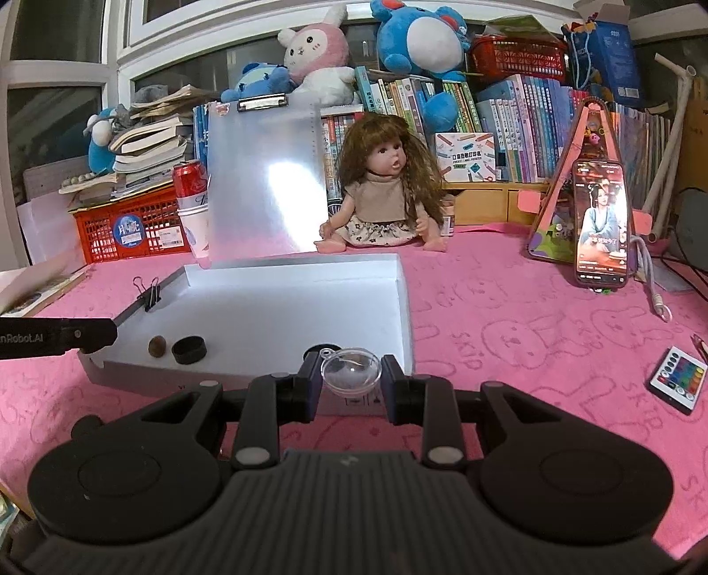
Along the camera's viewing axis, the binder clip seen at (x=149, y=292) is three hundred forty-eight millimetres out.
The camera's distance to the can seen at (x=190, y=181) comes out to five hundred twenty-three millimetres.
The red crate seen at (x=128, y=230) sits six hundred thirty-three millimetres from the camera.
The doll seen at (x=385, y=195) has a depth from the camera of five hundred twenty-seven millimetres.
